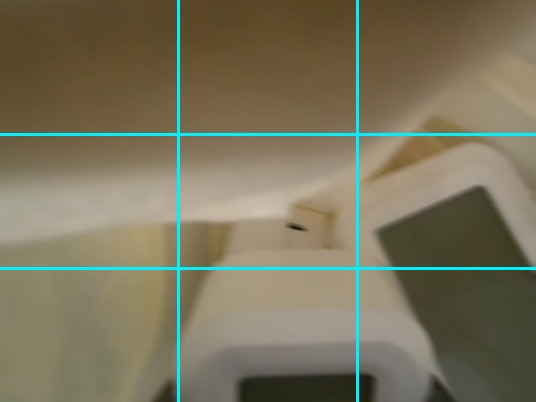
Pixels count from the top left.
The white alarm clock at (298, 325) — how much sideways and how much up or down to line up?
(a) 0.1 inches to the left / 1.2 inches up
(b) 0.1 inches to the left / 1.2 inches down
a
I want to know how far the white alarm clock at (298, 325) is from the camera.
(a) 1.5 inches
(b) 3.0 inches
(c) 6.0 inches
b
